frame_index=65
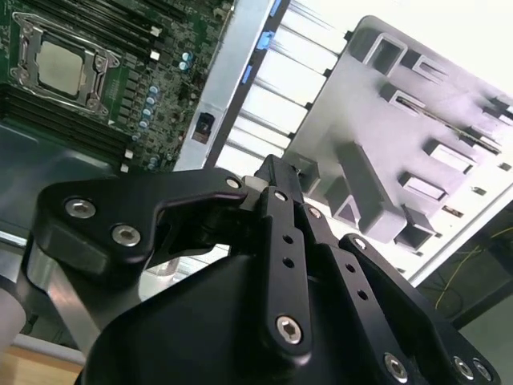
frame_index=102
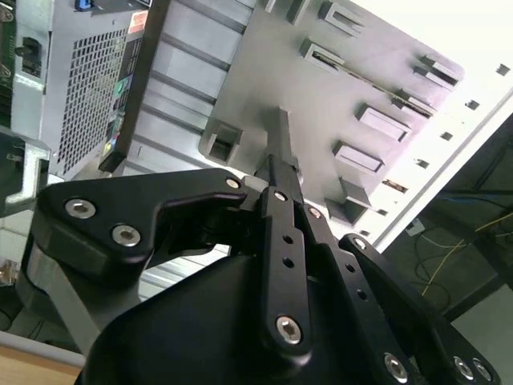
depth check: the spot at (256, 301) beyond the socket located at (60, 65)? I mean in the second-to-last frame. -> No.
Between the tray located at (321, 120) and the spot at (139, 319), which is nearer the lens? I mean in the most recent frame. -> Between the spot at (139, 319) and the tray located at (321, 120), the lens is nearest to the spot at (139, 319).
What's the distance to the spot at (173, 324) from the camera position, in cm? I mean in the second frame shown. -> Seen from the camera, the spot at (173, 324) lies at a depth of 6 centimetres.
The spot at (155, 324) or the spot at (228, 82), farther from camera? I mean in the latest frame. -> Comparing the spot at (155, 324) with the spot at (228, 82), the object at greater depth is the spot at (228, 82).
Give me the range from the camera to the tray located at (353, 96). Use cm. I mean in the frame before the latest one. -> From where the picture was taken, the tray located at (353, 96) is about 34 centimetres away.
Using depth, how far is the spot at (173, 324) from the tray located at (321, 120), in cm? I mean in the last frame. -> The distance separating the spot at (173, 324) and the tray located at (321, 120) is roughly 31 centimetres.
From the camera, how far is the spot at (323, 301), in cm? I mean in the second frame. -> The z-distance from the camera to the spot at (323, 301) is 9 centimetres.
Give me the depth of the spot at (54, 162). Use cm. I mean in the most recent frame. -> The distance between the lens and the spot at (54, 162) is 23 centimetres.
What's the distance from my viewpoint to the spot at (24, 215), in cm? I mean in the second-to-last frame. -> The spot at (24, 215) lies at roughly 27 centimetres from the camera.
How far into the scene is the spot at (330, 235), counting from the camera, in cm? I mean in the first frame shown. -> The scene depth at the spot at (330, 235) is 12 centimetres.
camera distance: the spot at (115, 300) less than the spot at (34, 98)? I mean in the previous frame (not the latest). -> Yes.
